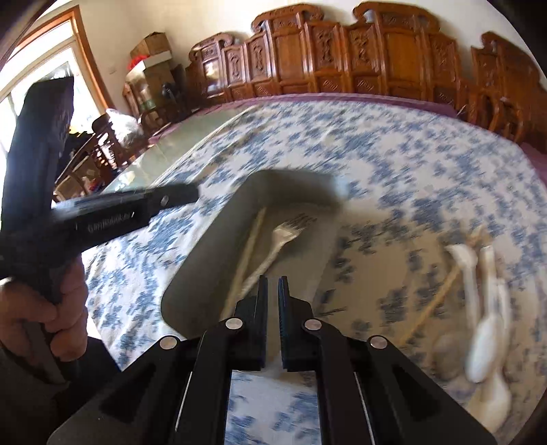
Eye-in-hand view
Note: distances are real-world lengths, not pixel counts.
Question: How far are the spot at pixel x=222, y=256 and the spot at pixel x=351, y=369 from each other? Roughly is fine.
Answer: My estimate is 19 cm.

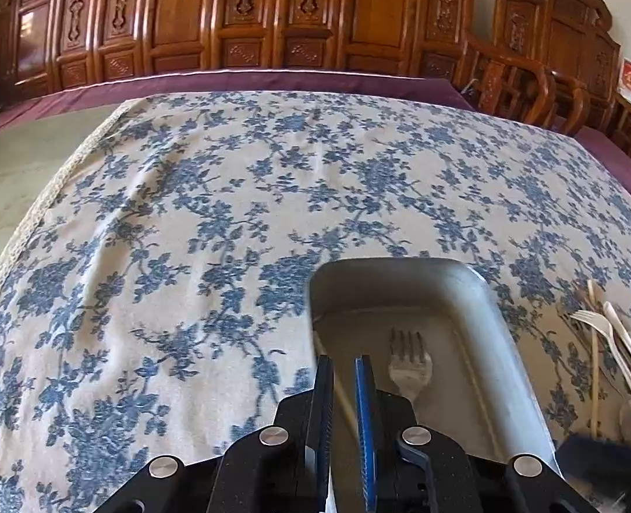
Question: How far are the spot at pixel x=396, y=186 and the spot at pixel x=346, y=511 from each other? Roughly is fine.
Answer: My estimate is 33 cm.

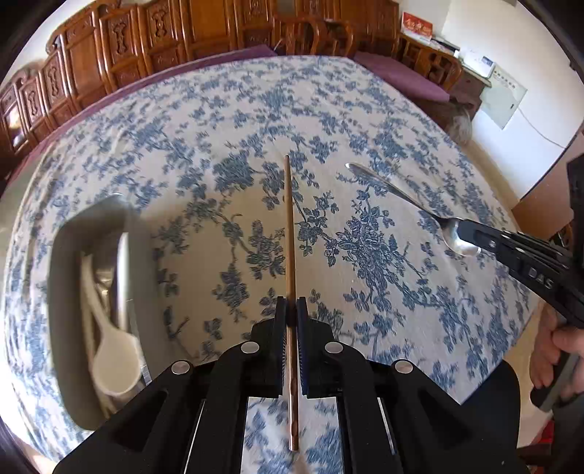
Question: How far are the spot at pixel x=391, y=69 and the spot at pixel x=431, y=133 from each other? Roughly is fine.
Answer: My estimate is 78 cm.

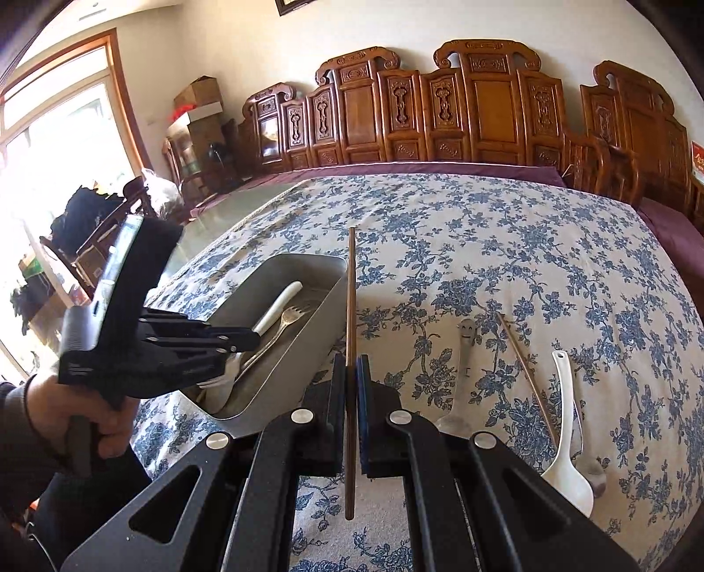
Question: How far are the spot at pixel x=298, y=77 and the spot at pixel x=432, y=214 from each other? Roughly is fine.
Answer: My estimate is 155 cm.

